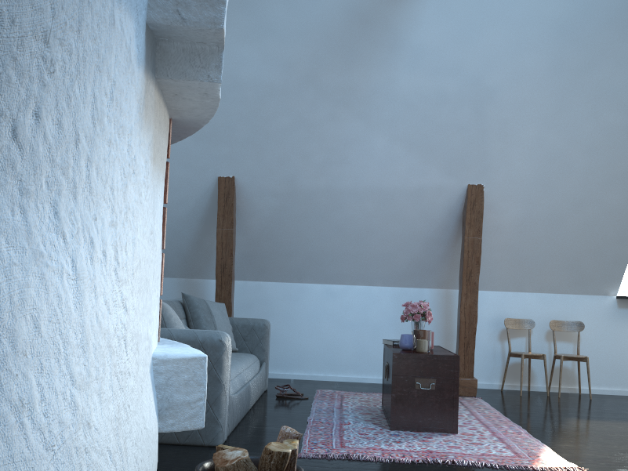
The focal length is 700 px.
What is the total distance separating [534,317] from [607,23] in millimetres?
2842

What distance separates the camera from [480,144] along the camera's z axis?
5.93m

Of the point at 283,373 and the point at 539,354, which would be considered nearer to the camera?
the point at 539,354

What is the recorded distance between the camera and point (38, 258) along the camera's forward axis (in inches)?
46.1

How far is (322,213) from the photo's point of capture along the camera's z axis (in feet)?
21.1

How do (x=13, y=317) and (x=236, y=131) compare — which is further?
(x=236, y=131)

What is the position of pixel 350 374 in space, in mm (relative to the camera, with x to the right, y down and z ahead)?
(362, 1375, 6830)

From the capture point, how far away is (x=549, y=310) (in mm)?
6814

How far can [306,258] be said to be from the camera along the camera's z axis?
674 centimetres

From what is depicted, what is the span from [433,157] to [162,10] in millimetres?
4570

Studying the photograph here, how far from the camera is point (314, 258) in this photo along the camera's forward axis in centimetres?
673

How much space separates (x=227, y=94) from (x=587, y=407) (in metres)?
3.96

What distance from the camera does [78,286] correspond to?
1271 mm

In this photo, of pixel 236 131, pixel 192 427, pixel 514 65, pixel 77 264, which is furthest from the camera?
pixel 236 131

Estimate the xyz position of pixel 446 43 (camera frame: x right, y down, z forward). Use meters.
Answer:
(1.03, -1.49, 5.44)

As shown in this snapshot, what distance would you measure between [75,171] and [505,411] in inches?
187

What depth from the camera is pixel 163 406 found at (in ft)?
6.08

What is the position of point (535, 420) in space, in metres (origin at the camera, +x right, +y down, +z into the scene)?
(1.60, 1.34, 5.02)

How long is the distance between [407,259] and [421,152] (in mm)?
1156

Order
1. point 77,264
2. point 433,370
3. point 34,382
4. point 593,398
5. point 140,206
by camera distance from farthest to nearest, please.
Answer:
point 593,398 > point 433,370 > point 140,206 > point 77,264 > point 34,382

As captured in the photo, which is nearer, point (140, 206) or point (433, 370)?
point (140, 206)

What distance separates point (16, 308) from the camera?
1.08m

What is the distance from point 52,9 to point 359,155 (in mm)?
4869
